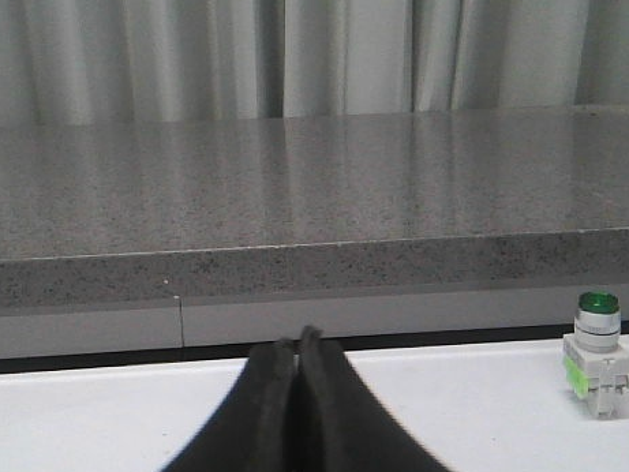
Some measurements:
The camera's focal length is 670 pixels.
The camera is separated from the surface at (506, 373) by 52 cm.
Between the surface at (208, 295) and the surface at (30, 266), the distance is 13 cm.
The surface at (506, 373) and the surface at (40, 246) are 38 cm apart.
